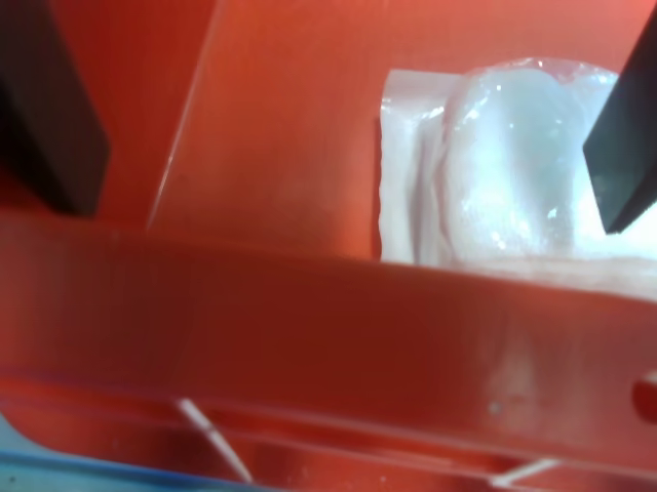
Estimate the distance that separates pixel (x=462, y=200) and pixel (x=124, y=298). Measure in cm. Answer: Looks like 7.9 centimeters.
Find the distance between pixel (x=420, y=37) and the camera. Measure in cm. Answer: 17.2 centimeters or so.
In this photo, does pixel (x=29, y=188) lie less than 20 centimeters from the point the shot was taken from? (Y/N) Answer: Y
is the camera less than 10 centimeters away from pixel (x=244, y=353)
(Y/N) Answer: Y
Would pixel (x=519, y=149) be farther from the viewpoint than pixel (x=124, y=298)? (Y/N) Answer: Y
